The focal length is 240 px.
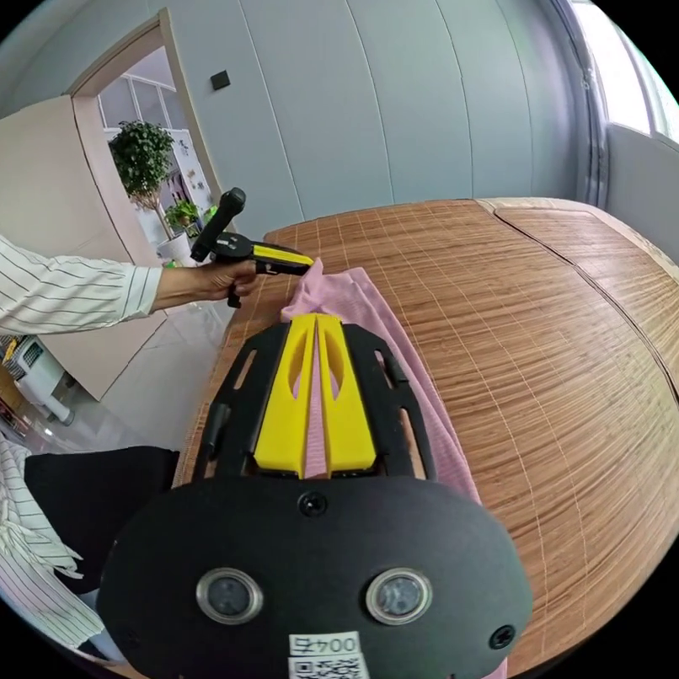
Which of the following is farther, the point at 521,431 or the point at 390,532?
the point at 521,431

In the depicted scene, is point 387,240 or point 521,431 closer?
point 521,431

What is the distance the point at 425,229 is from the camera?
733 mm

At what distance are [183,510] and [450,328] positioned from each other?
0.45 metres

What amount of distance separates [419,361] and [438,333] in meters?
0.09

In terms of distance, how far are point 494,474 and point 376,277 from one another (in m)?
0.48

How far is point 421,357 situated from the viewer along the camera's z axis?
1.253 feet

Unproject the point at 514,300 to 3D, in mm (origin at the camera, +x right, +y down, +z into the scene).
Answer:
(385, -80, 436)

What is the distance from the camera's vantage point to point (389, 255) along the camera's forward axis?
0.65 metres

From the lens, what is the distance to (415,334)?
0.42m

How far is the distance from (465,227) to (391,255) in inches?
13.39

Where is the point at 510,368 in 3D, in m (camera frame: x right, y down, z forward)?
(0.282, 0.050, 0.332)

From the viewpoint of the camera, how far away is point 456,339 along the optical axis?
39.6 centimetres

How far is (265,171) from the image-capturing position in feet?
4.25

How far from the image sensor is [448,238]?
26.45 inches

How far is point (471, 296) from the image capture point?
1.538 feet

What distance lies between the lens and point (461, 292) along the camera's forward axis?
482 mm

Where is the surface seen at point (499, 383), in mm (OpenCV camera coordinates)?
(248, 70, 319)

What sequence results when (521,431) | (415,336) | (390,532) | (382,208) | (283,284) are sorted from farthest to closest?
(382,208), (283,284), (415,336), (521,431), (390,532)

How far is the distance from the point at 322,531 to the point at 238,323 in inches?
20.91

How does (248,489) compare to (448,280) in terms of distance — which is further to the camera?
(448,280)

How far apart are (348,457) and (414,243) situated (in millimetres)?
732

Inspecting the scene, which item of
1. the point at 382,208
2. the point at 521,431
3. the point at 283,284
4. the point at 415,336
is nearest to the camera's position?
the point at 521,431
